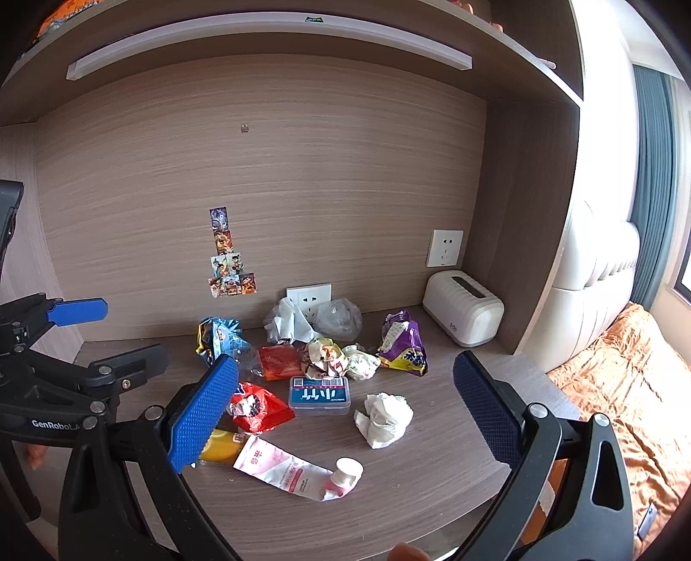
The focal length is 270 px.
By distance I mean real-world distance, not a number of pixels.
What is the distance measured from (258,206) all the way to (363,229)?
19.1 centimetres

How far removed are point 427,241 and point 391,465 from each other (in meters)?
0.425

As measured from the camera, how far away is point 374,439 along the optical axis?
0.980 feet

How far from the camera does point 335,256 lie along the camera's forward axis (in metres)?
0.485

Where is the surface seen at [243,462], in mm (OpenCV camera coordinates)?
(-115, 205, 237)

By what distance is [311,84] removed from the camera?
0.323 metres

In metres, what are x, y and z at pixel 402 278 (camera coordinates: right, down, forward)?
(0.124, -0.011, 0.559)

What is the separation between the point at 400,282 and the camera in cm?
56.1

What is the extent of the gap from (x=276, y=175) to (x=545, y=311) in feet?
2.358

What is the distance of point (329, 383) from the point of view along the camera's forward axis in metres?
0.363

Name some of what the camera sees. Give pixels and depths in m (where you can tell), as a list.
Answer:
- orange blanket [635,389]
- purple bag [404,342]: 0.414 m
- shelf [267,47]
- pink tube [293,472]: 0.257 m
- wall socket [445,248]: 0.551 m
- crumpled tissue [382,416]: 0.317 m

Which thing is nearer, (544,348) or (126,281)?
(126,281)

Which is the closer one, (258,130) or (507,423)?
(507,423)

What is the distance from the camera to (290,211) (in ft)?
1.371

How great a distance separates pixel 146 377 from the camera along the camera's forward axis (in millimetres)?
102

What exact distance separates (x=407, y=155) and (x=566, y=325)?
672mm

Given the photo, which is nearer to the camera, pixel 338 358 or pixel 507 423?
pixel 507 423

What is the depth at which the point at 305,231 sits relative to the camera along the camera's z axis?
0.444m
